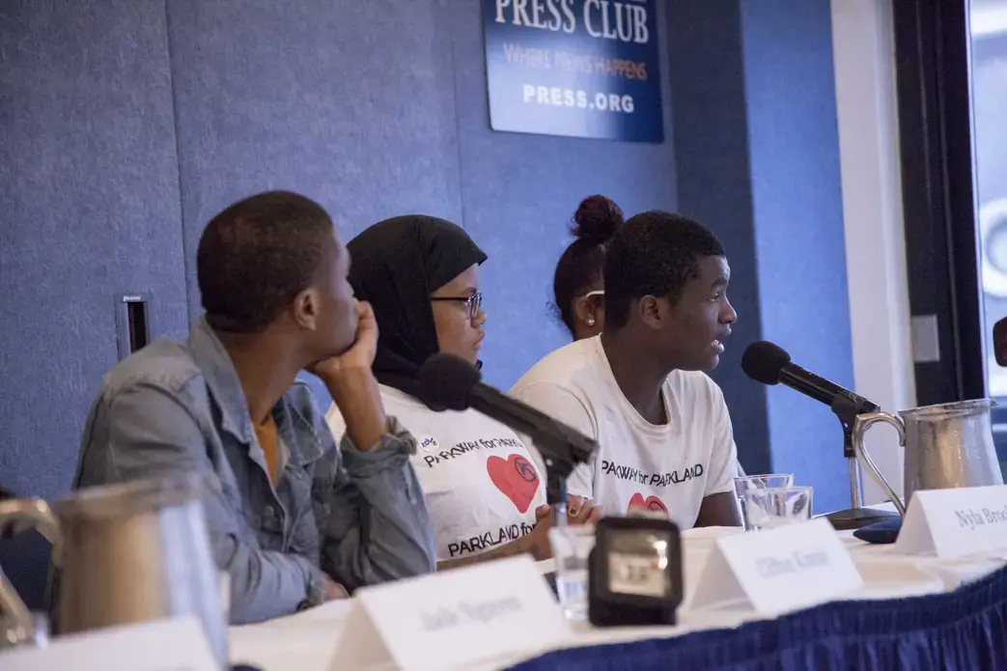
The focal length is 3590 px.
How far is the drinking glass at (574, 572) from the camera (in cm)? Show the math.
Edges: (571, 525), (571, 621)
Actual size parallel to the image plane ~ 9.4 cm
Size in the image = 621 - 525 = 96 px
Depth = focal length * actual size / size in the image = 3590 * 9.4 / 96 = 351.5 cm
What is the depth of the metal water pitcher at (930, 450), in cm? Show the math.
Edges: (860, 464), (995, 447)
Actual size parallel to the image plane ~ 14.5 cm
Size in the image = sqrt((995 - 860)**2 + (464 - 447)**2) = 136 px
Depth = focal length * actual size / size in the image = 3590 * 14.5 / 136 = 382.8 cm
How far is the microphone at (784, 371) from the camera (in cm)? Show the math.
Edges: (748, 346), (878, 410)
Actual size parallel to the image plane ~ 16.4 cm
Size in the image = sqrt((878 - 748)**2 + (410 - 346)**2) = 145 px
Depth = focal length * actual size / size in the image = 3590 * 16.4 / 145 = 406.0 cm
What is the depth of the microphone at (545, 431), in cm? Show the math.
Edges: (418, 374), (572, 472)
Actual size parallel to the image plane ~ 18.6 cm
Size in the image = sqrt((572 - 418)**2 + (472 - 374)**2) = 183 px
Depth = focal length * actual size / size in the image = 3590 * 18.6 / 183 = 364.9 cm
